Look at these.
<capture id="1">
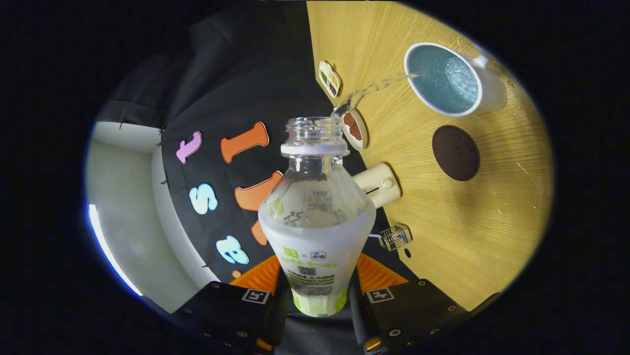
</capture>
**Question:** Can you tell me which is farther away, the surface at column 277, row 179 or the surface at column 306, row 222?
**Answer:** the surface at column 277, row 179

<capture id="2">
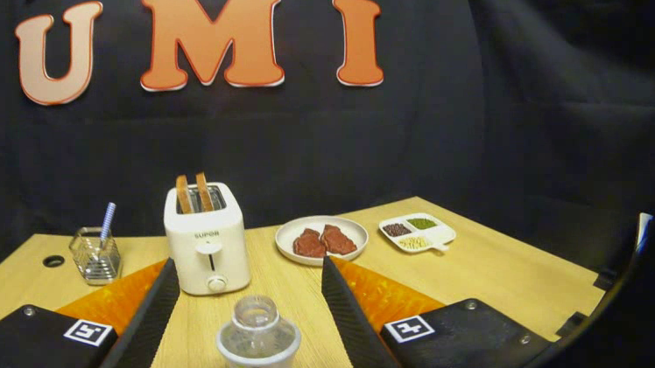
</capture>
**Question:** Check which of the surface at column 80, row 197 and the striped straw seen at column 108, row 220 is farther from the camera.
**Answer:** the surface at column 80, row 197

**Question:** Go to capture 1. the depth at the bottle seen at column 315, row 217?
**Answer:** 7.0cm

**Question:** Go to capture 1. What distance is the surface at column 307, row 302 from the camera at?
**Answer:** 10.4cm

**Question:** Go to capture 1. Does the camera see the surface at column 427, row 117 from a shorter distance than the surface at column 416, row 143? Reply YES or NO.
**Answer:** YES

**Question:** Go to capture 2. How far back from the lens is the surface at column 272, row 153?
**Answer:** 67.0cm

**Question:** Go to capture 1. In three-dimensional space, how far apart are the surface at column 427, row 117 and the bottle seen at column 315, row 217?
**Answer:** 27.5cm

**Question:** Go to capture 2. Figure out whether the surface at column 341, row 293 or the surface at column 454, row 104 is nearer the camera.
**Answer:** the surface at column 341, row 293

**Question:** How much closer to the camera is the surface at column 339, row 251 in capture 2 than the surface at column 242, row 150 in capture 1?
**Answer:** 23.3cm

